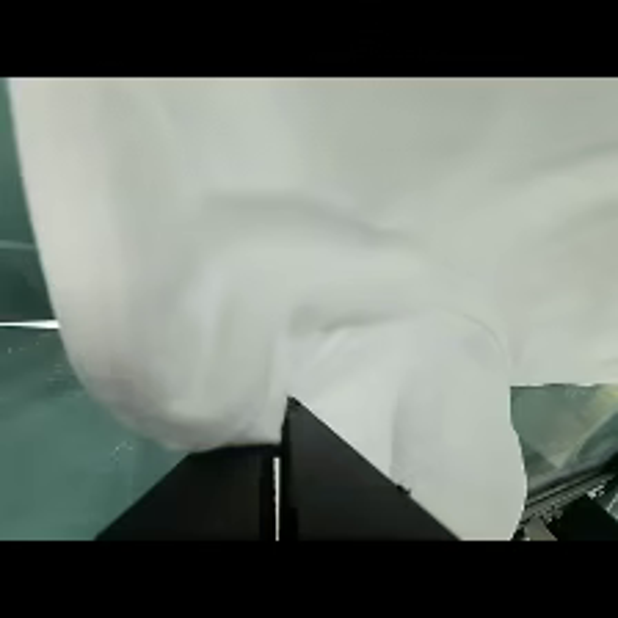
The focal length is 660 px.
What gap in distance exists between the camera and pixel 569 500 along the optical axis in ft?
2.300

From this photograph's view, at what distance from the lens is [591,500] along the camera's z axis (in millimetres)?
712
